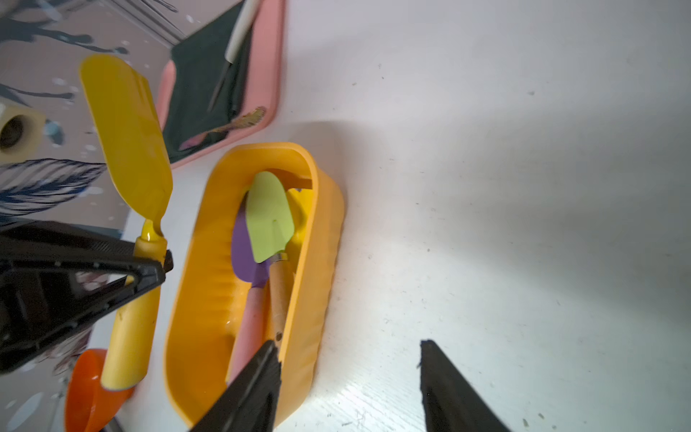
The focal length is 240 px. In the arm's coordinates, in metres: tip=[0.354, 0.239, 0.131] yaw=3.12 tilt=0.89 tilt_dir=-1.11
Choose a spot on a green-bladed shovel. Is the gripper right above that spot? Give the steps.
Green-bladed shovel: at (269, 217)
Spot straight below the gripper: (420, 322)
Gap right in the image: about -0.141 m
Gap up in the image: about 0.091 m
Image right, in the arm's axes = (cos(yaw), sin(yaw)) = (cos(3.12), sin(3.12)) = (-1.000, 0.022)
Image up, in the arm's axes = (-sin(yaw), cos(yaw)) = (-0.022, -1.000)
Move = gap right * image right + gap up * image up = -0.141 * (-1.000, 0.022) + 0.091 * (-0.022, -1.000) = (0.139, -0.094) m
New position = tip + move = (0.354, 0.239) + (0.139, -0.094) = (0.493, 0.145) m
Distance to move = sqrt(0.139^2 + (-0.094)^2) = 0.168 m
Lined up (within 0.02 m)? 0.168 >= 0.02, so no
